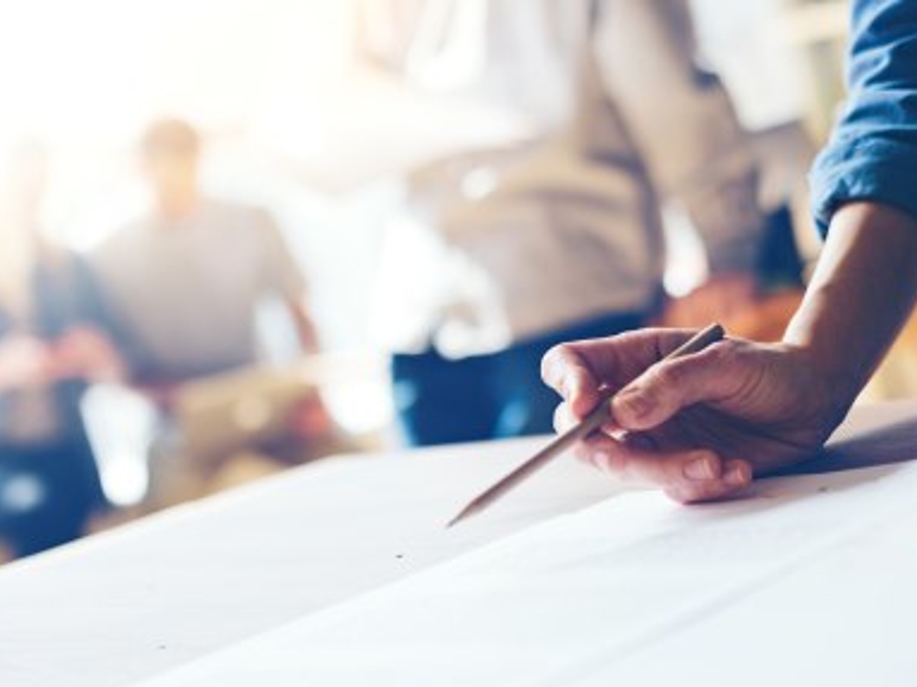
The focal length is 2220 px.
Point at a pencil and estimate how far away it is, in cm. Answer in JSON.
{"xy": [573, 434], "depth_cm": 91.3}
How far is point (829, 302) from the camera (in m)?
1.03
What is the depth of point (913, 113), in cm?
106.5
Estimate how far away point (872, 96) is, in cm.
108.8
